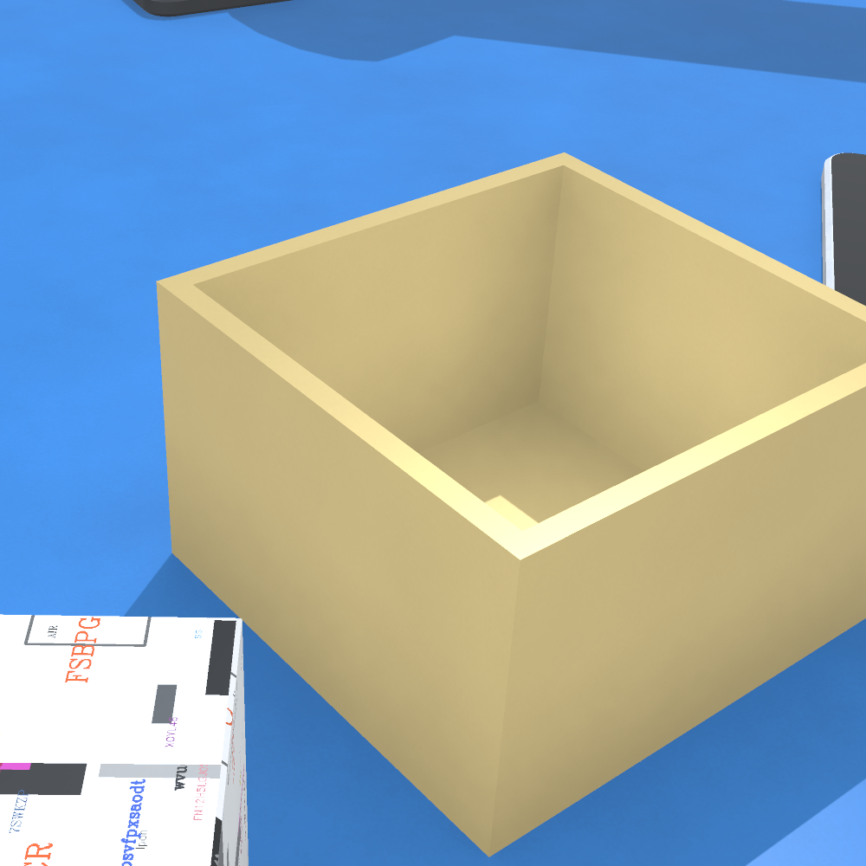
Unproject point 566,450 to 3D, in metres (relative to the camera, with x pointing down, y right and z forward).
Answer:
(0.004, 0.033, 0.381)

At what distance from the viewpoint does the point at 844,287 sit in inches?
17.61

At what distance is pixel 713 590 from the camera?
287mm

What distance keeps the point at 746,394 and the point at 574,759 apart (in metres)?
0.099

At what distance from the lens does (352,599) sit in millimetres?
288

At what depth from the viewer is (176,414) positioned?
1.052 ft

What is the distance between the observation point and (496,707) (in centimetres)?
26.1

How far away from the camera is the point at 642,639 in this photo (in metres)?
0.278

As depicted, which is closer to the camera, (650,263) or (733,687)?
(733,687)

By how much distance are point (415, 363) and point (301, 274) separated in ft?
0.152

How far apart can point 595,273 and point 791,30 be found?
0.330 m

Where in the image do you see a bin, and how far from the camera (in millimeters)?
(537, 411), 395 millimeters

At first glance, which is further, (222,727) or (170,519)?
(170,519)

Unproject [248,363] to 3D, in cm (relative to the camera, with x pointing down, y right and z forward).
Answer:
(-1.3, -3.4, 28.9)

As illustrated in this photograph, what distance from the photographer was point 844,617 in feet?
1.089

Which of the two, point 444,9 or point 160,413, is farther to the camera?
point 444,9

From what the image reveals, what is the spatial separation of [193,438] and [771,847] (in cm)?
13.8

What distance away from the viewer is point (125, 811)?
0.207 metres
